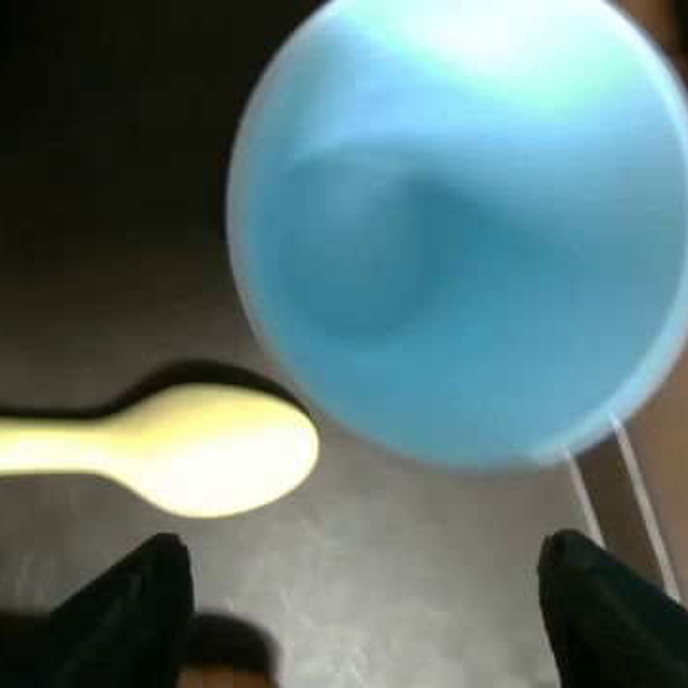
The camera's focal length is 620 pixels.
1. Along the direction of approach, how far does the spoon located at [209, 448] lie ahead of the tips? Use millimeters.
It's 62 mm.
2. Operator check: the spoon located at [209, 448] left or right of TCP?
I'd say left.
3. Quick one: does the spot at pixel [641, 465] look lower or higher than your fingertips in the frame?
The spot at pixel [641, 465] is higher in the frame.
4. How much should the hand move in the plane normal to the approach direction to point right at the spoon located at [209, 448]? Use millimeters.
It's 38 mm left and 23 mm down in the gripper's frame.
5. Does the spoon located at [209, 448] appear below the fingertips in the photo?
No.
